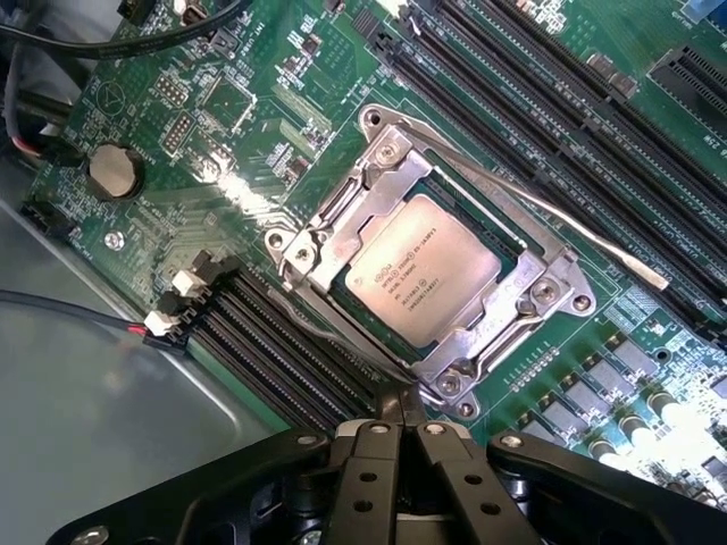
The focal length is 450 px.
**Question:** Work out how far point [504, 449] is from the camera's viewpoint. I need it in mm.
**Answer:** 99

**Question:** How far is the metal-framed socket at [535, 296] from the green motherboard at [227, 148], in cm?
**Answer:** 12.1

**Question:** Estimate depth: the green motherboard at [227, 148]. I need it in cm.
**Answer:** 16.5

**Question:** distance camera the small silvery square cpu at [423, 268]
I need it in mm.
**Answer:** 151

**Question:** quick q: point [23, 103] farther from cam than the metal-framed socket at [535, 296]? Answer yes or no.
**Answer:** Yes.

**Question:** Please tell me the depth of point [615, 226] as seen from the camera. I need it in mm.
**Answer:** 141

